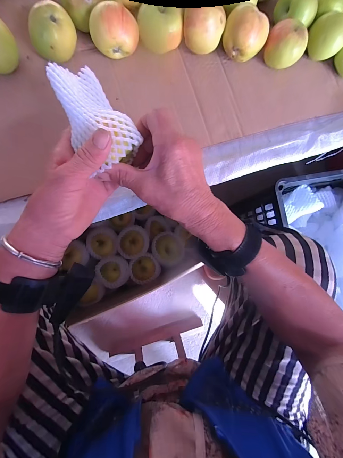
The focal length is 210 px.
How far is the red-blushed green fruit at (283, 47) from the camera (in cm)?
33.4
